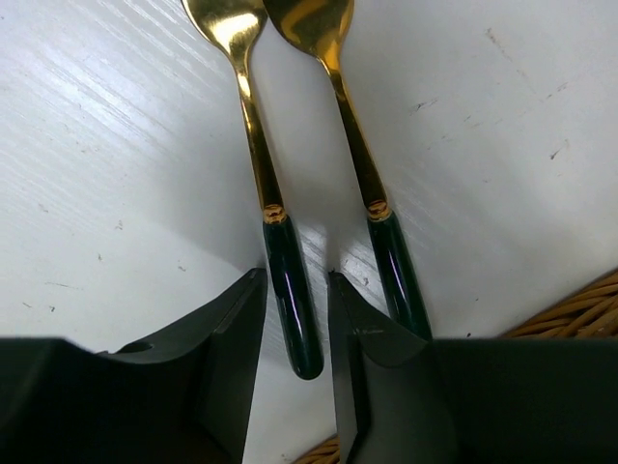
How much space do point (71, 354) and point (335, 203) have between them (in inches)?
4.10

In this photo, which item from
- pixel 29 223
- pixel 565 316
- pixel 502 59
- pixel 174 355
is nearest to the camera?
pixel 174 355

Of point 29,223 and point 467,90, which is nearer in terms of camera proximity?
point 467,90

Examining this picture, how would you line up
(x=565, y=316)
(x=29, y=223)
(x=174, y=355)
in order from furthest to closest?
1. (x=565, y=316)
2. (x=29, y=223)
3. (x=174, y=355)

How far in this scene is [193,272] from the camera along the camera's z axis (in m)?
0.148

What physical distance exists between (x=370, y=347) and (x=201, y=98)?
0.086 meters

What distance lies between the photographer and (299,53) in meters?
0.107

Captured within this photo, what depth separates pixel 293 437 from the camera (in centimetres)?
21.4

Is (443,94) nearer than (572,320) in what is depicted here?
Yes

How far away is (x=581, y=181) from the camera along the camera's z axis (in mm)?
130

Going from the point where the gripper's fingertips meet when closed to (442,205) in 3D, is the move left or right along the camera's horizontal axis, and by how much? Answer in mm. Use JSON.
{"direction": "right", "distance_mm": 53}

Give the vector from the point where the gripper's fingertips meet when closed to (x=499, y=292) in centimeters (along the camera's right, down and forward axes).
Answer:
(8.5, 0.7, 0.7)

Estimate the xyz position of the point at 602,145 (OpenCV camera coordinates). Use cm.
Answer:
(9.6, -2.9, 12.3)

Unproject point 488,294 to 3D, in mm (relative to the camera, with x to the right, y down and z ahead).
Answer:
(75, 25, 157)

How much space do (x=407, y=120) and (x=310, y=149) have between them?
0.103ft

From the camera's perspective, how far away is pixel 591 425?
29 mm

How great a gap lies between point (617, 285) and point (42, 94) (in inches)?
8.35

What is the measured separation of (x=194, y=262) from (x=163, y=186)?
0.108 feet

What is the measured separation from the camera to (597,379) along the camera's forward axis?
0.103ft

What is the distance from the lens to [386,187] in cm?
13.0

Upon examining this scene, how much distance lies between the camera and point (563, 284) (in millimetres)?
155

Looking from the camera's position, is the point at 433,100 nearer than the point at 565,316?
Yes

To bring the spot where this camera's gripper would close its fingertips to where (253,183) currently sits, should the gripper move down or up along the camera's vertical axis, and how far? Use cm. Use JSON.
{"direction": "up", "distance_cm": 3.4}

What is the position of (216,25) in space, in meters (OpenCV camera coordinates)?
(-0.025, -0.057, 0.102)

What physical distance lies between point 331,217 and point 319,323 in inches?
2.06

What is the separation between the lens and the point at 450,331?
169mm

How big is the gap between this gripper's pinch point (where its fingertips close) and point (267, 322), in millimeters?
28
